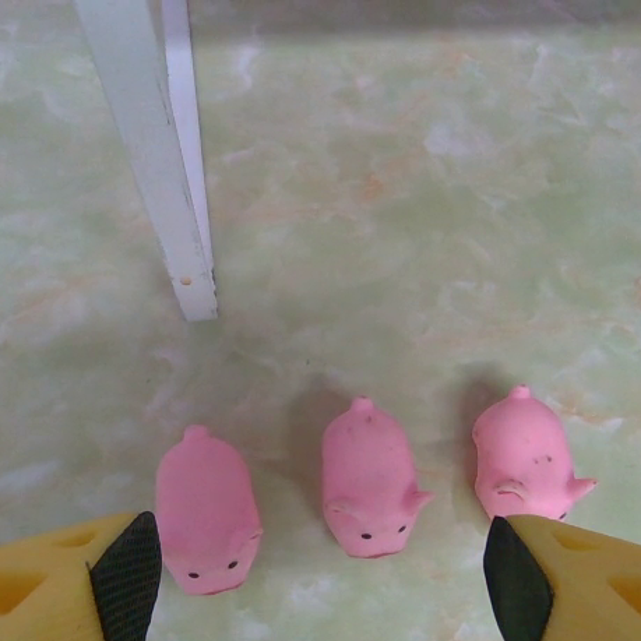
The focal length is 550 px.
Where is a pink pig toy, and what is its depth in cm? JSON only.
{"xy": [208, 517], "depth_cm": 15.7}
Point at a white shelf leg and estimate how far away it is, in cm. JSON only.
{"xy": [124, 28], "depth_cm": 9.3}
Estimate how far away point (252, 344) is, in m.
0.205
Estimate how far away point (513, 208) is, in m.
0.238
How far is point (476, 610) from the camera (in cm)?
17.9
